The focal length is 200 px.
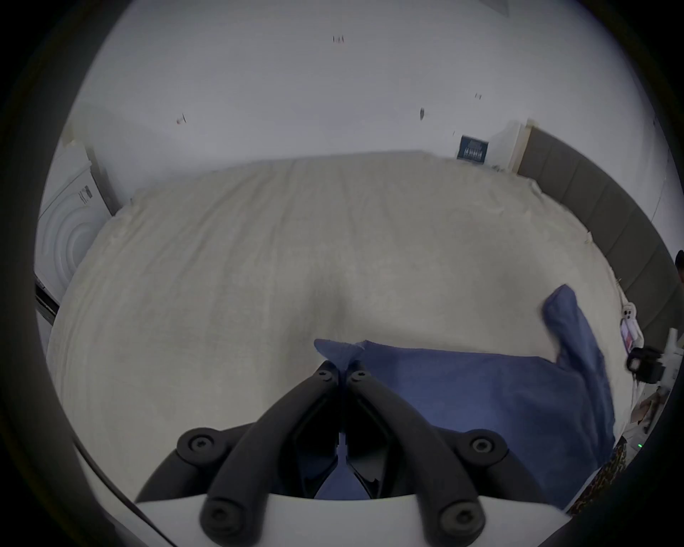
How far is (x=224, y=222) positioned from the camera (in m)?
0.366

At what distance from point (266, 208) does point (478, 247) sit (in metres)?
0.435

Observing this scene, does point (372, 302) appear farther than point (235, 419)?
Yes

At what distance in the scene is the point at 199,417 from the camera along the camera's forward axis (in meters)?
0.150

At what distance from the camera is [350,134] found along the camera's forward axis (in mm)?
670

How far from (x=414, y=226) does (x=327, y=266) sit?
18.7cm

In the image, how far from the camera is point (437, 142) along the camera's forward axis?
70.4cm

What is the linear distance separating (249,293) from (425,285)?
0.800 ft

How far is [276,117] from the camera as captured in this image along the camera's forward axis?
582 millimetres

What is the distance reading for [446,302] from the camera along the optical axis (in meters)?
0.251

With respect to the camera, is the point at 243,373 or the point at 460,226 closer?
the point at 243,373

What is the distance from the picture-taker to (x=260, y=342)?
0.215 metres

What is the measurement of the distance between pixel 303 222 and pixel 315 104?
1.870ft

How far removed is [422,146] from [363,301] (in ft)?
2.674

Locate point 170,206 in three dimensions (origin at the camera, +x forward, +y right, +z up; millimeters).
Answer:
(449, -530, 208)

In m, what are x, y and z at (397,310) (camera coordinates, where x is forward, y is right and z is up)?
(0.245, 0.069, -0.045)

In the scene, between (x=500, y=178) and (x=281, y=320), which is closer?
(x=281, y=320)

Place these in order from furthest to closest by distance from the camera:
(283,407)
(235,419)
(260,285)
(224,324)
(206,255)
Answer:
(206,255) → (260,285) → (224,324) → (235,419) → (283,407)

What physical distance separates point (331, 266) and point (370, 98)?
71.2 centimetres

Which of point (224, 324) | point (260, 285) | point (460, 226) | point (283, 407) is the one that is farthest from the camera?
point (460, 226)

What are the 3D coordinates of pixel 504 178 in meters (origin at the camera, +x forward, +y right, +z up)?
(0.608, 0.685, 0.403)

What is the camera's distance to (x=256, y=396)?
17.6cm

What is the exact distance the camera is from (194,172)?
0.668m
